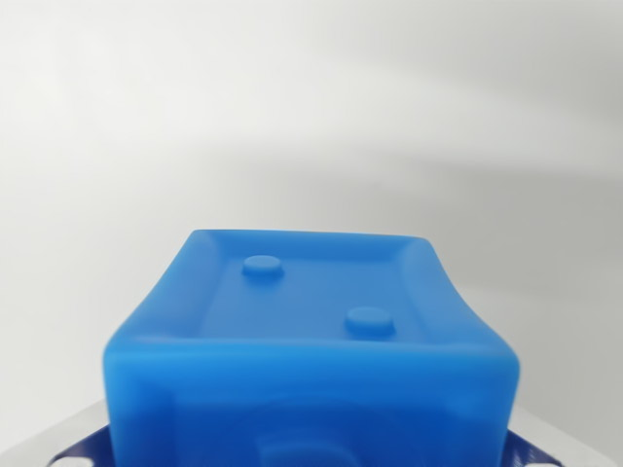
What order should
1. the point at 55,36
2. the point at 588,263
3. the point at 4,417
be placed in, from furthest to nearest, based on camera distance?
the point at 4,417 → the point at 588,263 → the point at 55,36

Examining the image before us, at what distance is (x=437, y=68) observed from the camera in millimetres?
213

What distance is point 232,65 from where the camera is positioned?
0.697 ft

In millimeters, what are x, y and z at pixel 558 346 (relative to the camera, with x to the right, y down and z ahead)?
(120, 56, 250)

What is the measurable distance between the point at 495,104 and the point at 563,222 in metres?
0.065

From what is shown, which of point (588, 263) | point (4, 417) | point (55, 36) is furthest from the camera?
point (4, 417)

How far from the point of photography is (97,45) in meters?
0.210

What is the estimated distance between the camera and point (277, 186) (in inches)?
8.94

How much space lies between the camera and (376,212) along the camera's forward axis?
0.756 feet

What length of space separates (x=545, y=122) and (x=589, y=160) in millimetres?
27

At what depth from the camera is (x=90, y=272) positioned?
0.239 metres

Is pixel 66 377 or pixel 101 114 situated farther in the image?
pixel 66 377

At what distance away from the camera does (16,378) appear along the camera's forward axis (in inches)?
10.04

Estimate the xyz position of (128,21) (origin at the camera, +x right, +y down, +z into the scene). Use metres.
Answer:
(-0.079, -0.089, 0.208)

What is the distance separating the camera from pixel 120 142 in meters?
0.221

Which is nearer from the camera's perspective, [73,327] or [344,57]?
[344,57]

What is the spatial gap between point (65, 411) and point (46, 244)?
0.092 metres

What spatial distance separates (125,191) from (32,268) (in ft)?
0.200

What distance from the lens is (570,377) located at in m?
0.255

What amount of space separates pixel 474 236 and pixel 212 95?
0.136 metres

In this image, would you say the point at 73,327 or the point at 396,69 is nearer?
the point at 396,69

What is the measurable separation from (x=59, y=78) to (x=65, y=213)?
60mm

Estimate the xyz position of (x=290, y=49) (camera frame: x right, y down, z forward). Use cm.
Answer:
(-1.2, -7.9, 21.1)
